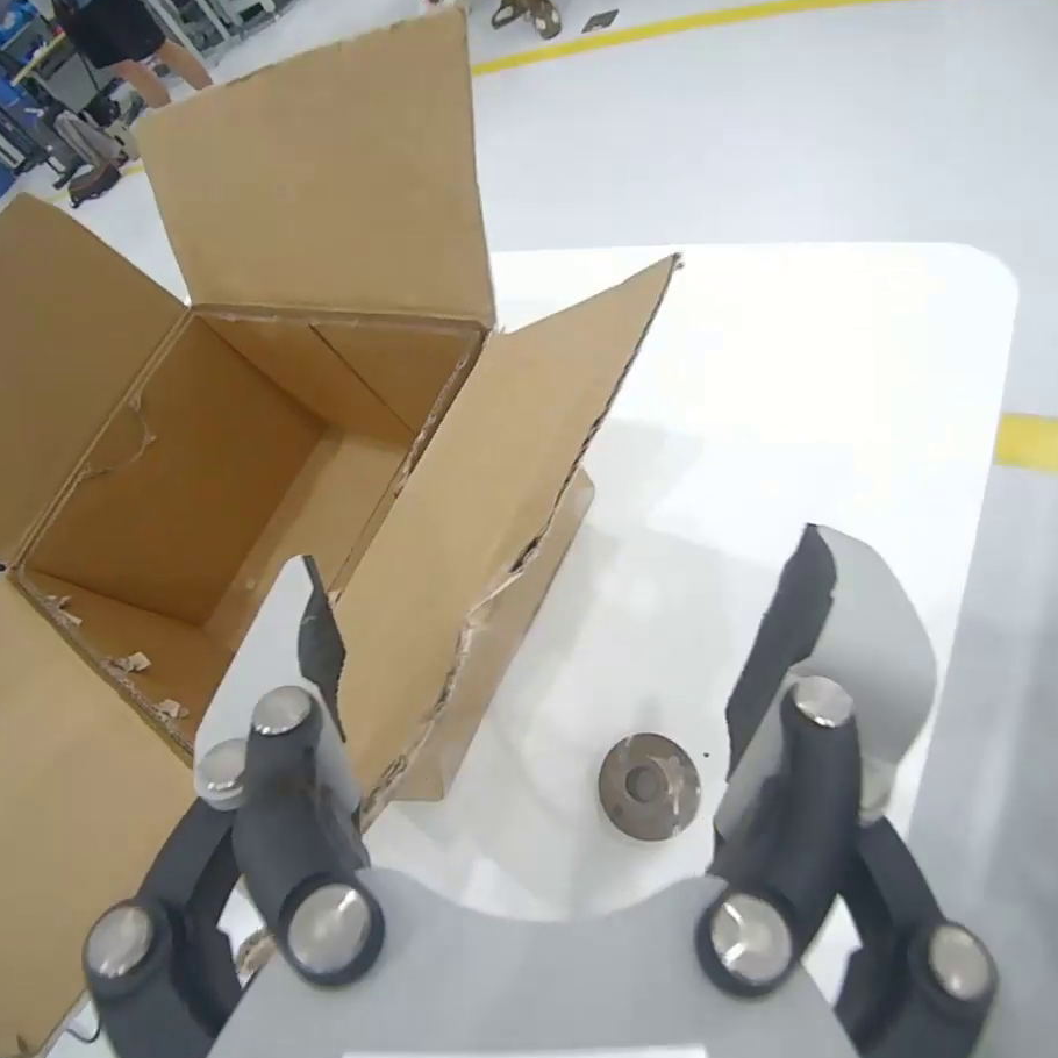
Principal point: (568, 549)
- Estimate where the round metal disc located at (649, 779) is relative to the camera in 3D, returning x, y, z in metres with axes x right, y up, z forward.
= (0.052, -0.124, 0.304)
